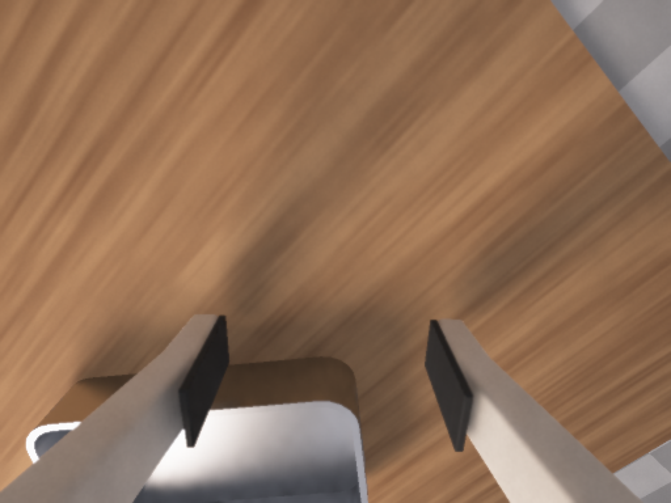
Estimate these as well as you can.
The photo places the tray at (x=248, y=443) at a depth of 17 cm.
The z-distance from the camera to the surface at (x=308, y=215) is 13 cm.
Comparing the surface at (x=226, y=4) and the surface at (x=37, y=417), the smaller distance from the camera belongs to the surface at (x=226, y=4).
Between the surface at (x=67, y=24) and the surface at (x=616, y=466), the object deeper in the scene is the surface at (x=616, y=466).
When the surface at (x=163, y=299) and the surface at (x=45, y=143) are compared by camera distance, the farther is the surface at (x=163, y=299).
A string stretched from the tray at (x=248, y=443) to the surface at (x=308, y=215) would measure 11 cm.
